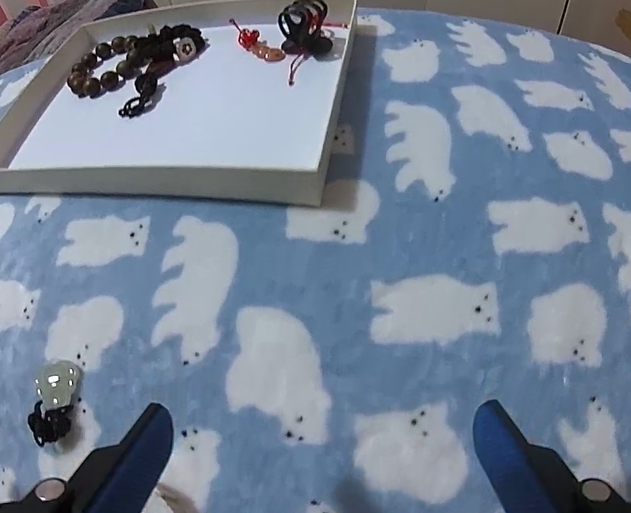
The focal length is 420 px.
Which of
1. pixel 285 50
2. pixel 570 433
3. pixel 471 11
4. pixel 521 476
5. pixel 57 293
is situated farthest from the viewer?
pixel 471 11

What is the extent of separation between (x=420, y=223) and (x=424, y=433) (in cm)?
12.8

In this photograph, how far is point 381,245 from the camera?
9.81 inches

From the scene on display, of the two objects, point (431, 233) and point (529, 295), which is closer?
point (529, 295)

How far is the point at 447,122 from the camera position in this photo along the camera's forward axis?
0.299m

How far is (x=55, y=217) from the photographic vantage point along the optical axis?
284 millimetres

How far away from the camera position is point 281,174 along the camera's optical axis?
0.793 feet

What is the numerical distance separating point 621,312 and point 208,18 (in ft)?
1.521

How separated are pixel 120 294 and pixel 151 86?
0.657ft

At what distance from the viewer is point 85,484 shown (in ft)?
0.233

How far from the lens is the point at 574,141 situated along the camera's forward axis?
28.3 centimetres

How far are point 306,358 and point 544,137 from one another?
25.2cm

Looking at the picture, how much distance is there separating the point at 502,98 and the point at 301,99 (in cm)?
17.0

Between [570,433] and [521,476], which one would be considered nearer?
[521,476]

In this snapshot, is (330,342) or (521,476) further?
(330,342)

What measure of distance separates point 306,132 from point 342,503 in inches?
9.75

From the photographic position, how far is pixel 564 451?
17.7 cm

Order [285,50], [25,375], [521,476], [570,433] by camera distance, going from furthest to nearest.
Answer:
[285,50] → [25,375] → [570,433] → [521,476]

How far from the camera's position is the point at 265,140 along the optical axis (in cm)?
30.0

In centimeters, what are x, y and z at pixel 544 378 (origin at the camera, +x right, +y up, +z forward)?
(12.9, -6.6, 19.9)

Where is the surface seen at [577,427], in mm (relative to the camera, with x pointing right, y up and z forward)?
(147, -93, 182)

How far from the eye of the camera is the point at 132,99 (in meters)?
0.329

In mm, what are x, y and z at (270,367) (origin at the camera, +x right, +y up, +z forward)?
(-25, -59, 216)
